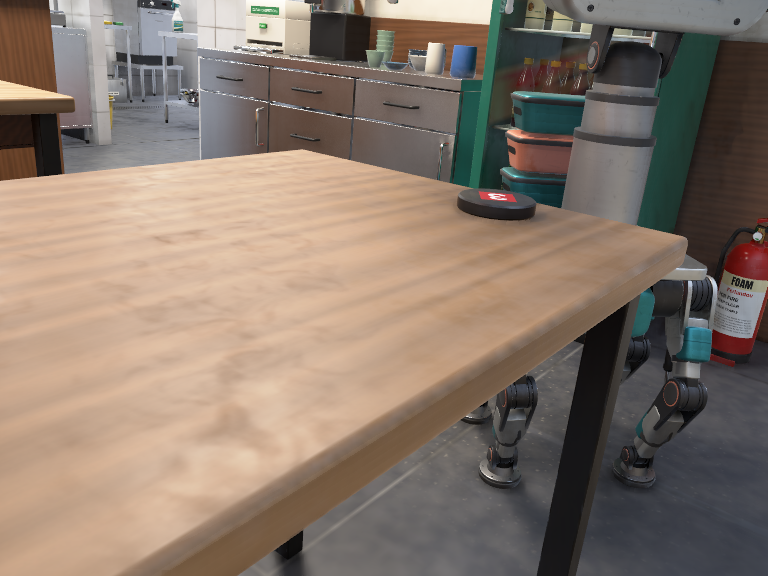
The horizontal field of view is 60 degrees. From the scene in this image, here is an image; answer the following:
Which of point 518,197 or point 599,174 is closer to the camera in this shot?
point 518,197

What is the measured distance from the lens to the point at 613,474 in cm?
156.6

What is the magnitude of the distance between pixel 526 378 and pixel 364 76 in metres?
1.66

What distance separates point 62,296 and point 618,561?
1214 millimetres

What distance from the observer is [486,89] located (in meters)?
2.24

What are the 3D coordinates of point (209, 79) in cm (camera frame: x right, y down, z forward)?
(-83.7, -100.0, 320.2)

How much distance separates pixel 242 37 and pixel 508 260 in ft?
11.63

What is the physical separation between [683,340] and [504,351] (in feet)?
3.65

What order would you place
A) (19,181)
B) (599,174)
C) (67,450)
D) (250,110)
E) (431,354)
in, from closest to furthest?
1. (67,450)
2. (431,354)
3. (19,181)
4. (599,174)
5. (250,110)

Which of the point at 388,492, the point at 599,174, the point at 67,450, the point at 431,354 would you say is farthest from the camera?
the point at 388,492

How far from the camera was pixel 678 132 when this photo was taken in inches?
86.19

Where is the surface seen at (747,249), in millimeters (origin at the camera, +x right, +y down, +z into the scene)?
(1151, -122, 2115)

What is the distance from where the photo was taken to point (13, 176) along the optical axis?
119.28 inches

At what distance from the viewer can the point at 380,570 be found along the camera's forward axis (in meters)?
1.24

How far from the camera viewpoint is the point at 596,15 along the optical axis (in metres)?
1.19

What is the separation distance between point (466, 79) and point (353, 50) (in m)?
0.83

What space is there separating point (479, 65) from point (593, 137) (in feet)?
5.46

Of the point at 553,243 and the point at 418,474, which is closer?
the point at 553,243

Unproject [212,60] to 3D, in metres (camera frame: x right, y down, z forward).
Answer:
(-0.811, -1.076, 3.157)

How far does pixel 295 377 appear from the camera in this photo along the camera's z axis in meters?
0.37

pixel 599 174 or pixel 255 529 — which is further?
pixel 599 174

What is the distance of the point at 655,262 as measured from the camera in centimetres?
64.4

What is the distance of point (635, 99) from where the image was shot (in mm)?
1282
